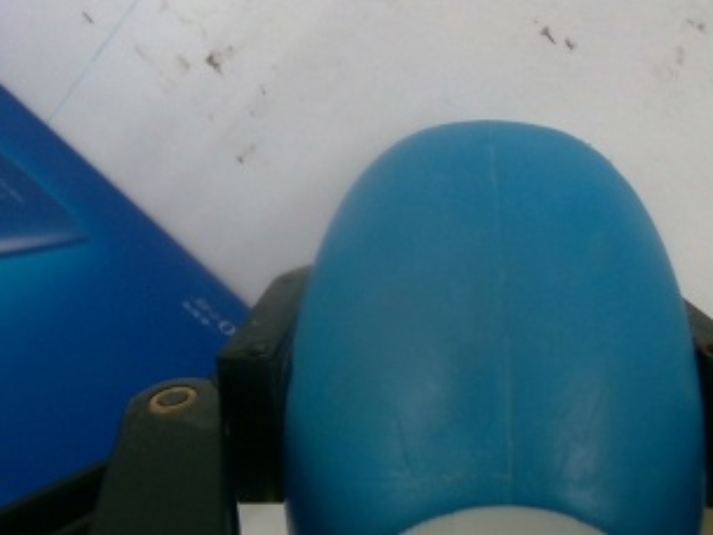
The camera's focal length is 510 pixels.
Input: Which one is closer to the lens, the blue panel at (22, 339) or point (578, 324), in this image?
Output: point (578, 324)
